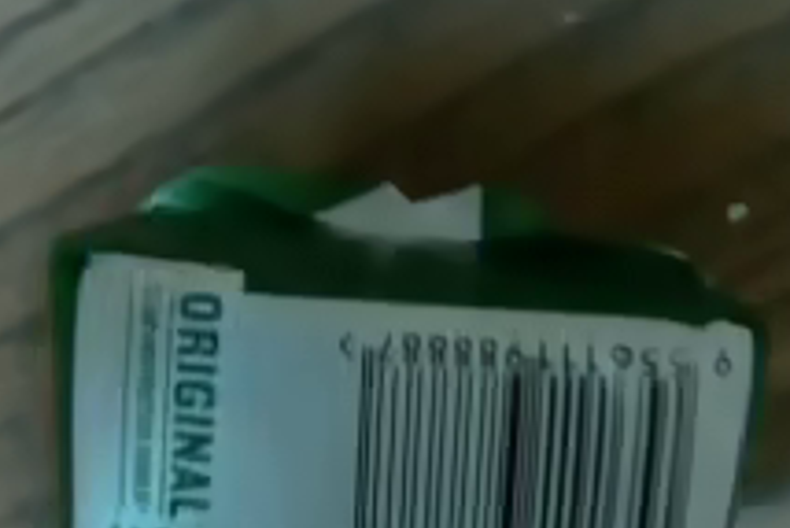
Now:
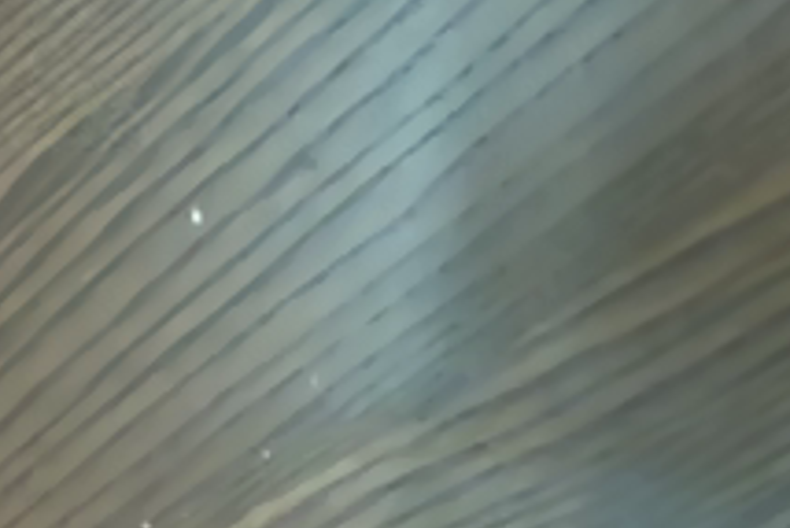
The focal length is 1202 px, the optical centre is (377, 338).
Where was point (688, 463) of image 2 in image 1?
out of view
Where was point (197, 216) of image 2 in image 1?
out of view
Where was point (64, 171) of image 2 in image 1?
out of view
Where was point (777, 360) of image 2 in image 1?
out of view
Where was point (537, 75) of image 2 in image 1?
out of view
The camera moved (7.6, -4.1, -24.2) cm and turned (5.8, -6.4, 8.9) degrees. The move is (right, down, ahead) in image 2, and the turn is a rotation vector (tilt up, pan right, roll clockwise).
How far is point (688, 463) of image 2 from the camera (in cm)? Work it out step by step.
In image 1: out of view, so can't triangulate
Estimated depth ≈ 33.0 cm
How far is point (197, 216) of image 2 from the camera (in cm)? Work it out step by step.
In image 1: out of view, so can't triangulate
Estimated depth ≈ 34.0 cm
